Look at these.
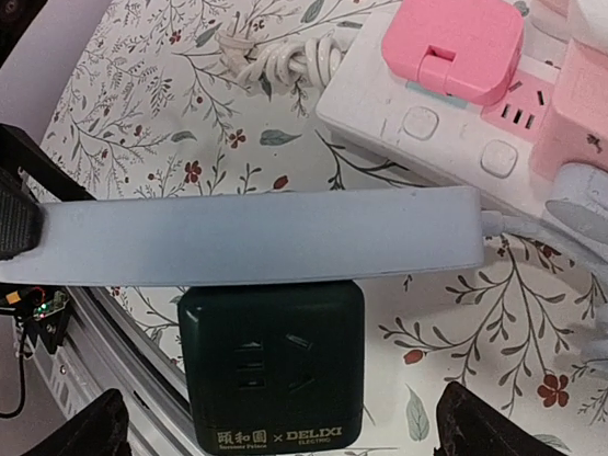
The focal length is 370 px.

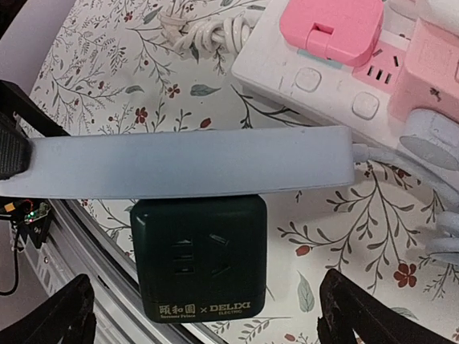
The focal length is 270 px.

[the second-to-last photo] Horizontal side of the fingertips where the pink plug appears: right
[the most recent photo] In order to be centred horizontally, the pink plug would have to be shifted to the left.
